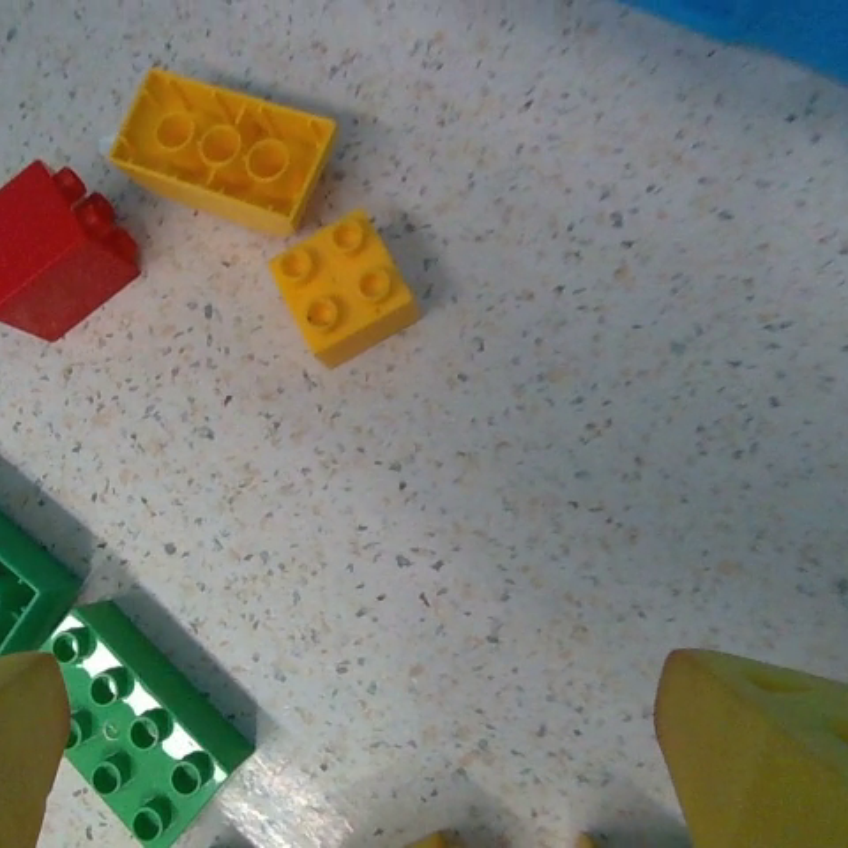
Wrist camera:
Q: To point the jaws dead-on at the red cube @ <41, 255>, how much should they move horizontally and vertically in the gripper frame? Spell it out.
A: Nine centimetres left and three centimetres up
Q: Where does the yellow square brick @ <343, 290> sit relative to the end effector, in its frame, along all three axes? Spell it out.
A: Zero centimetres left, two centimetres up and twelve centimetres forward
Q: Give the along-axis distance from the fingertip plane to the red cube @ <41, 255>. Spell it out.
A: Thirteen centimetres
